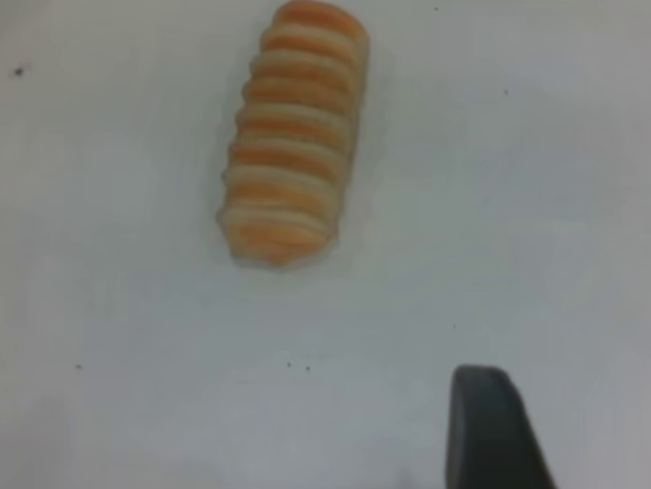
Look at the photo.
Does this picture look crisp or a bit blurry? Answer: A bit blurry
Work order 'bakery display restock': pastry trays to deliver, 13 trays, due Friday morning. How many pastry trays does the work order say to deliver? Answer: 13 trays
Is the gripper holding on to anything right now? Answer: No, nothing visible
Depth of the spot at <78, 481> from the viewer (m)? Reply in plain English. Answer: Looks like 0.404 m.
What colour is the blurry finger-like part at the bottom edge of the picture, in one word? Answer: Black
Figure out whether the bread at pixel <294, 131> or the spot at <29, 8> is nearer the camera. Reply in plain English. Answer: The bread at pixel <294, 131> is nearer.
